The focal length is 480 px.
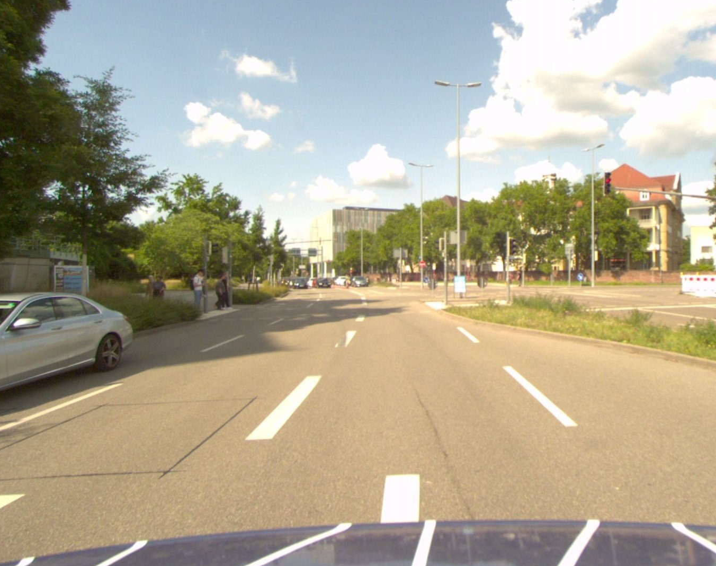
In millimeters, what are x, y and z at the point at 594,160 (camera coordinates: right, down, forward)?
(20926, -10713, 39431)

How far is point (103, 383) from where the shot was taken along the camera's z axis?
878 cm

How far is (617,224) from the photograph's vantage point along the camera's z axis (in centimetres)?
7269

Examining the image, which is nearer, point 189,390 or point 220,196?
point 189,390

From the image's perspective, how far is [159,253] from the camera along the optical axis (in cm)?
4823

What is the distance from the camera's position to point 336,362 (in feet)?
31.9

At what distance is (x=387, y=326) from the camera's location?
1539 centimetres

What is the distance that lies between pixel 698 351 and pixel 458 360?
4.45 meters

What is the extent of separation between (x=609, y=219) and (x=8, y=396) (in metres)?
81.4

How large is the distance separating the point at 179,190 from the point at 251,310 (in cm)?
4693

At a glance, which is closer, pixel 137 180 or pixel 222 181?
pixel 137 180

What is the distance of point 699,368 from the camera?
668 cm

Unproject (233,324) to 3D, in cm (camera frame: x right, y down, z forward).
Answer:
(-432, 150, 1849)

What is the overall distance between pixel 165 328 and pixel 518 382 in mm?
12808

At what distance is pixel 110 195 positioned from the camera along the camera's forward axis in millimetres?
13917

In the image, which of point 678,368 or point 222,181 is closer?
point 678,368

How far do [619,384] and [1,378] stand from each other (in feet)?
27.1

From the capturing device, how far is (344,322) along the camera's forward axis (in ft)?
57.2

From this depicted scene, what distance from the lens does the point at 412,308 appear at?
908 inches

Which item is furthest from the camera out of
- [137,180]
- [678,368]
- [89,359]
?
[137,180]

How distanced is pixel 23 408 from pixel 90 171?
7.50 meters

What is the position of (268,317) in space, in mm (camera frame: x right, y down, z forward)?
(-3493, 1444, 20997)

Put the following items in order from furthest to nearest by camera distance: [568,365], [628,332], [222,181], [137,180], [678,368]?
[222,181] > [137,180] > [628,332] > [568,365] > [678,368]
